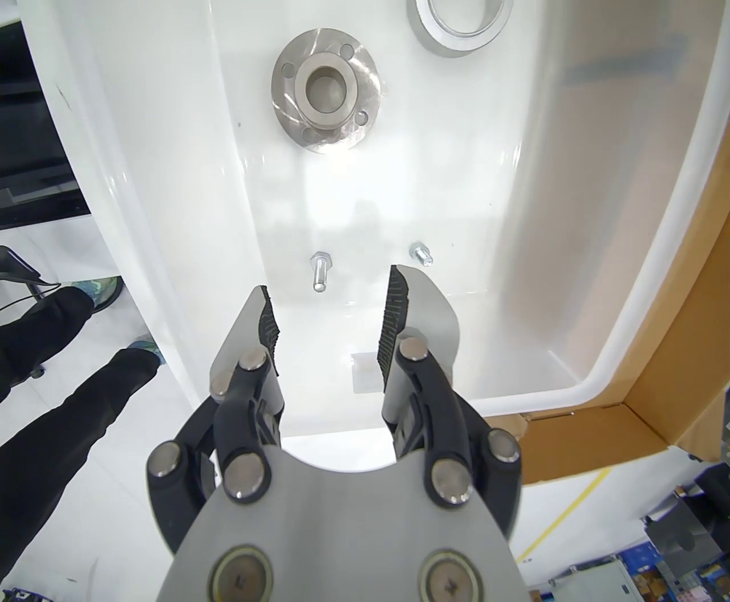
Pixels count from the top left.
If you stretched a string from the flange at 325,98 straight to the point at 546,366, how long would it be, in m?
About 0.186m.

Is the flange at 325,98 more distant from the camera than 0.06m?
Yep.

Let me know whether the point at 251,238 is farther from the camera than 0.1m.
Yep.

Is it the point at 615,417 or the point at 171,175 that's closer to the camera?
The point at 171,175.

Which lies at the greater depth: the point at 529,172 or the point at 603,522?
The point at 603,522.

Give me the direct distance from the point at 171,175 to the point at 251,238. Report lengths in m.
About 0.056m.

